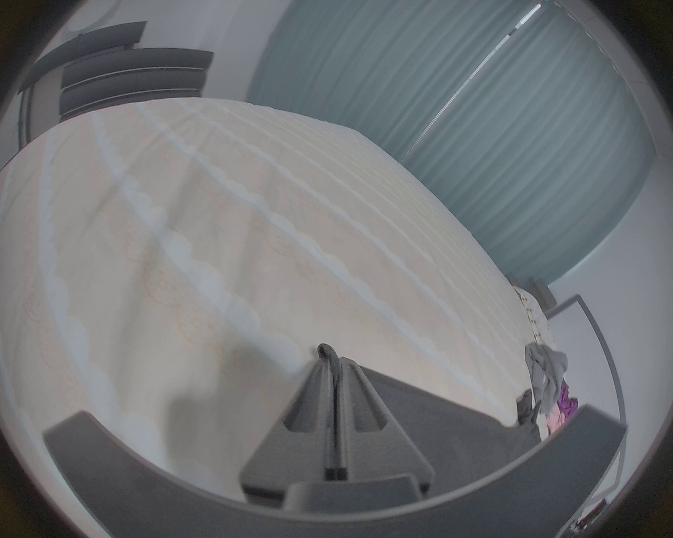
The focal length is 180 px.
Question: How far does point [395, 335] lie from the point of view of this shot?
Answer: 14.2 centimeters.

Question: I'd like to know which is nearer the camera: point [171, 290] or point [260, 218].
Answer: Point [171, 290].

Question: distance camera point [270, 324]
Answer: 9.6 centimeters.

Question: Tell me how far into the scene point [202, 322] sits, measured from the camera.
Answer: 7.6 centimeters.

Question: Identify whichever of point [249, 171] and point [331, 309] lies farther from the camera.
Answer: Point [249, 171].

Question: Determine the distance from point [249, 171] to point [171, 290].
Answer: 14.2 centimeters.

